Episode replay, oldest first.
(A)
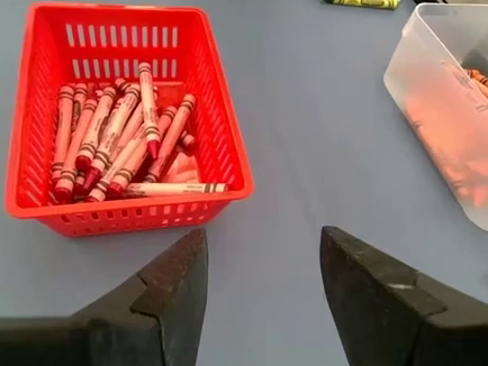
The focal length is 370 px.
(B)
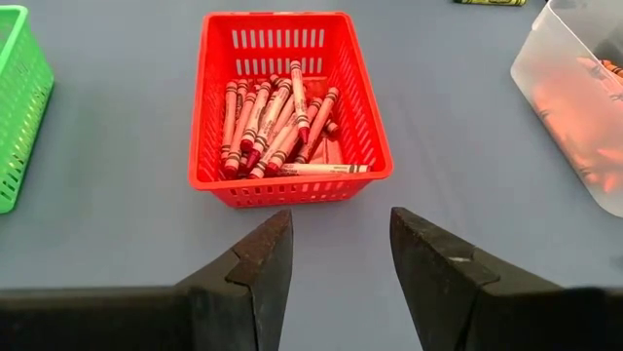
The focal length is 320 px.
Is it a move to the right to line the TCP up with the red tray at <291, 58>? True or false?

false

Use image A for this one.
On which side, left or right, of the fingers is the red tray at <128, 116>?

left

